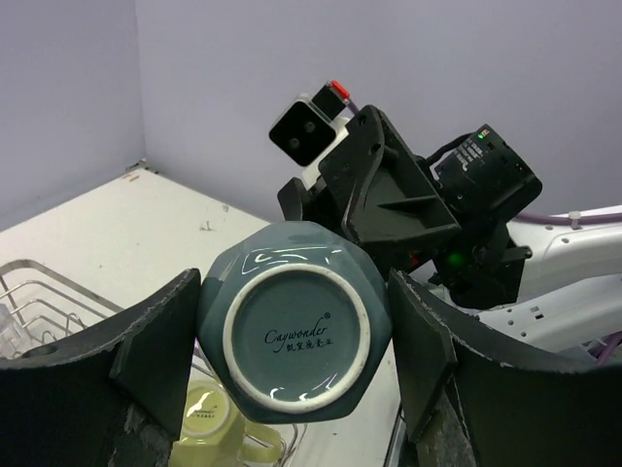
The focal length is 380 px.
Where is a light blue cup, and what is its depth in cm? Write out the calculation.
Location: (294, 333)
Edge pixels: (294, 222), (294, 422)
Span in pixels = 422 - 222 = 200 px
True span ~ 6.7 cm
Distance from the camera = focal length * true span / span in pixels = 380 * 6.7 / 200 = 12.7 cm
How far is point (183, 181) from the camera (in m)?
0.921
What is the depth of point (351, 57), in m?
0.638
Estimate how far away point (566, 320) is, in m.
0.396
